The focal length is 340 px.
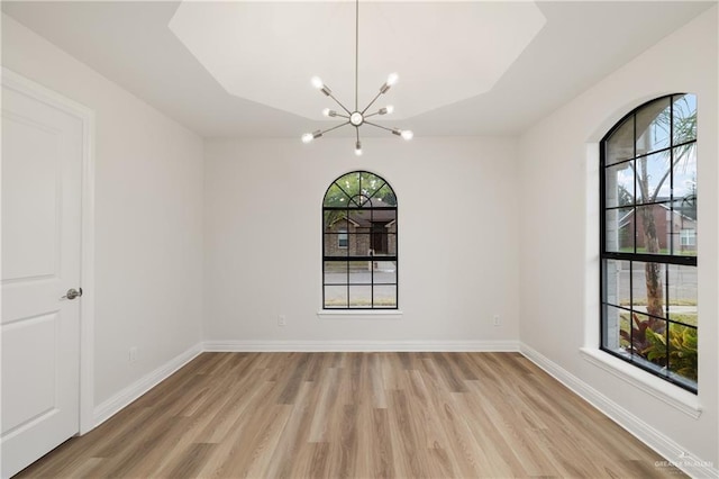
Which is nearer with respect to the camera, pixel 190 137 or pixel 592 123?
pixel 592 123

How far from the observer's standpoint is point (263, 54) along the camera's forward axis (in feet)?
8.23

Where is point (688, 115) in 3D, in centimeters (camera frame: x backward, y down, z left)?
(-217, -79, -208)

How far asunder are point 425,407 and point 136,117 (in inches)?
135

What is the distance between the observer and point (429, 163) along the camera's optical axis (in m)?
4.16

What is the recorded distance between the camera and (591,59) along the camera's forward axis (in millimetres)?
2367

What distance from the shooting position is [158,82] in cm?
271

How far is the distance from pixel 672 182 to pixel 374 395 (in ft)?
8.77

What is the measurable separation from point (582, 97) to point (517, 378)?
2598 mm

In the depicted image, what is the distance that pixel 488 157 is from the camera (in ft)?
13.6

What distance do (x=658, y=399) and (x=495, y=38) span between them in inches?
101

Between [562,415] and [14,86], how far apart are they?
4167 millimetres

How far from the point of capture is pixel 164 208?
3389 mm

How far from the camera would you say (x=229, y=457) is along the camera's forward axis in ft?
6.88

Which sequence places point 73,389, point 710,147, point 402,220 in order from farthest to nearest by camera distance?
point 402,220 > point 73,389 > point 710,147

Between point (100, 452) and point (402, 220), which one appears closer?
point (100, 452)

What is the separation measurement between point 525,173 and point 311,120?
2.50 metres

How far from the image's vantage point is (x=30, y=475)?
1964 mm

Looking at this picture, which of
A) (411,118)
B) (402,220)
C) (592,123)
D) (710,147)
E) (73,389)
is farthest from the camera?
(402,220)

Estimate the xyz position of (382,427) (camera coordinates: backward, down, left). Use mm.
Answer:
(-2412, 1325, -162)

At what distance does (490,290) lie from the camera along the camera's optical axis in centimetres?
415

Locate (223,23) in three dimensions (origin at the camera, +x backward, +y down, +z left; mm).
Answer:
(-2139, -1350, 852)

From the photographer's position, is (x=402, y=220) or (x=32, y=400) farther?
(x=402, y=220)
